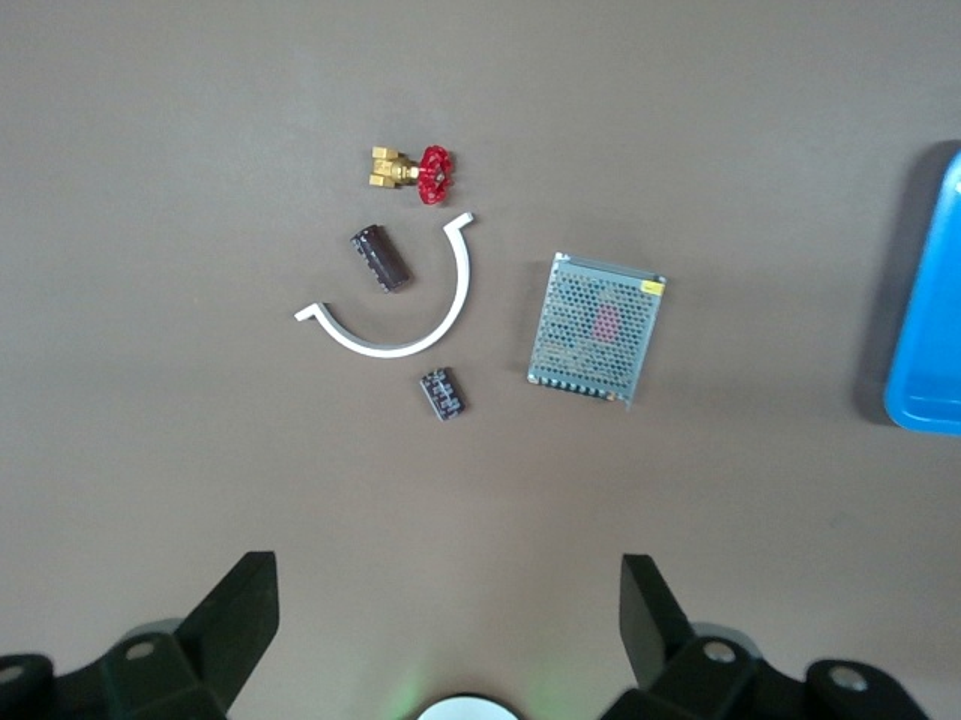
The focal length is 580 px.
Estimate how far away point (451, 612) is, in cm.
67.1
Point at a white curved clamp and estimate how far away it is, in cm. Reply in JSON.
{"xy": [316, 311], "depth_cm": 56.9}
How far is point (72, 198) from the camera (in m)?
0.583
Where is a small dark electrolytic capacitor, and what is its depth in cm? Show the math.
Pixel: (371, 243)
Edges: (362, 229), (400, 285)
Size in pixels = sqrt((400 - 362)^2 + (285 - 229)^2) = 68 px
True size ≈ 6.2 cm
Distance from the camera = focal length * true size / size in pixels = 580 * 6.2 / 68 = 52.9 cm
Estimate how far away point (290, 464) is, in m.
0.639
